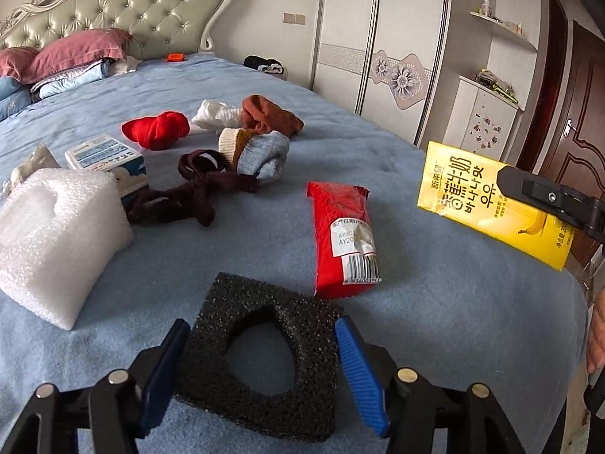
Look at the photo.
### Which horizontal direction in the frame leads the yellow carton near (459, 184) to the red snack wrapper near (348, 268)?
Left.

### For the red snack wrapper, the stationary target, which direction must the black foam block near (237, 302) be moved horizontally in the image?
Right.

### Is the red snack wrapper wider than 70 millimetres across?
No.

